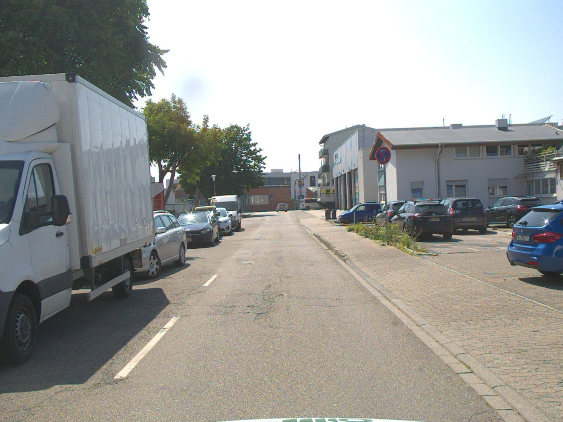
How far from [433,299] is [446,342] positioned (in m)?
2.60

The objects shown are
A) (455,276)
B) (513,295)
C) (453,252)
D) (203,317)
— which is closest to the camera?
(203,317)

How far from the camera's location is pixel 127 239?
9.51 metres

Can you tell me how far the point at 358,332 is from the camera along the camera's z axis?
277 inches

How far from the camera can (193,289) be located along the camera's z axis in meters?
10.9

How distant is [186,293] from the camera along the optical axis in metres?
10.5

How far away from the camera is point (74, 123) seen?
7547 millimetres

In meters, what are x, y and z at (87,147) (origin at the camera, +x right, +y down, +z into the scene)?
(-2.64, -0.83, 7.79)

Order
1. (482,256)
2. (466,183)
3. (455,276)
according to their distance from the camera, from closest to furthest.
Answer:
(455,276), (482,256), (466,183)

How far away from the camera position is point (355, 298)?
31.2 ft

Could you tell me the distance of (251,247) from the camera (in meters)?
21.7

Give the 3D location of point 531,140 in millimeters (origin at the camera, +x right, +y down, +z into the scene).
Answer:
(18392, -4952, 41295)

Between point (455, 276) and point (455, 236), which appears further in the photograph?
point (455, 236)

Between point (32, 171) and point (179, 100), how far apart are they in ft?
131

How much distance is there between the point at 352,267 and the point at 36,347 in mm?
9241

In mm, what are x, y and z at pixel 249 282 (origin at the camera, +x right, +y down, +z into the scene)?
(-652, 1391, 11649)

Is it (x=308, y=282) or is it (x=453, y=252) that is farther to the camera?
(x=453, y=252)

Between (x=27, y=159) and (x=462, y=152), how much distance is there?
39512 mm

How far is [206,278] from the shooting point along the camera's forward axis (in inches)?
498

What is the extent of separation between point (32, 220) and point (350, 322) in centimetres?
408

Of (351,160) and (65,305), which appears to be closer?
(65,305)

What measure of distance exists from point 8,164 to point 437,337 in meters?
5.34

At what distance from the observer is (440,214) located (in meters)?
21.6
